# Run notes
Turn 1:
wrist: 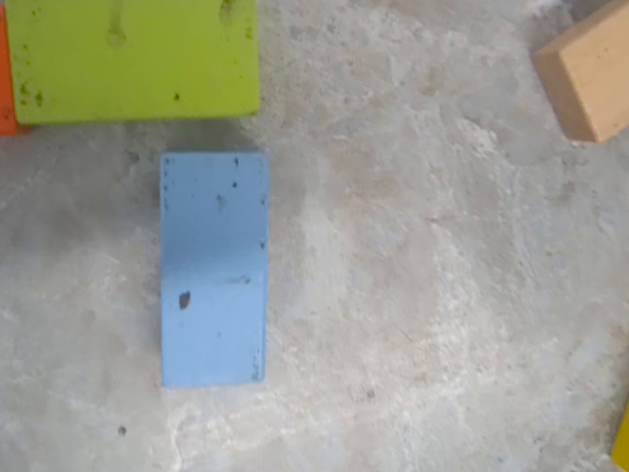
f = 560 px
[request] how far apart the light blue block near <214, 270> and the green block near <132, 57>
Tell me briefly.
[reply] Roughly 56 mm in a straight line.
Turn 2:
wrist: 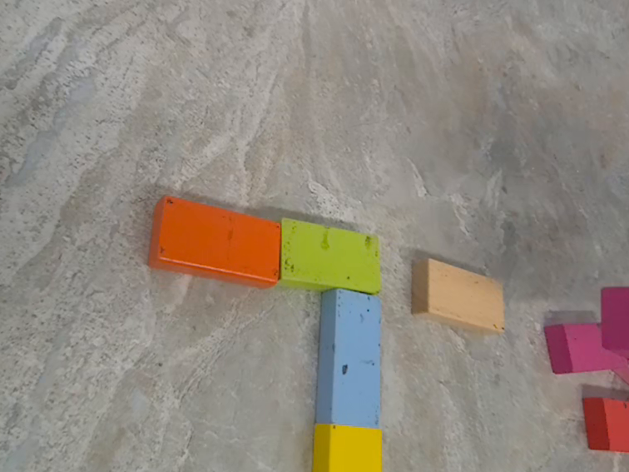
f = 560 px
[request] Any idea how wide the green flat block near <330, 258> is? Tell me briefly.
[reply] Maybe 30 mm.
